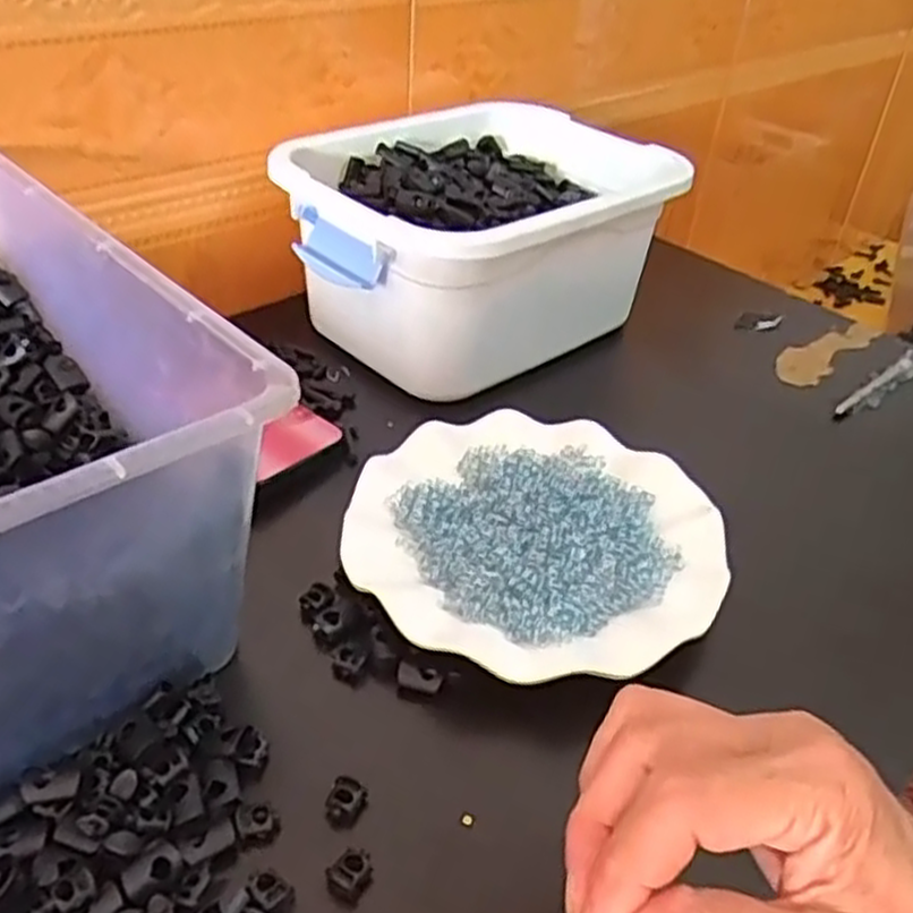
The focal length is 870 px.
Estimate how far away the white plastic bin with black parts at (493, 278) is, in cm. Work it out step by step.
Opposite edges: (268, 175), (695, 175)
Real span ≈ 29.4 cm
Span in pixels = 695 - 268 = 427 px
Distance from the camera = focal length × real span / span in pixels = 870 × 29.4 / 427 = 59.9 cm
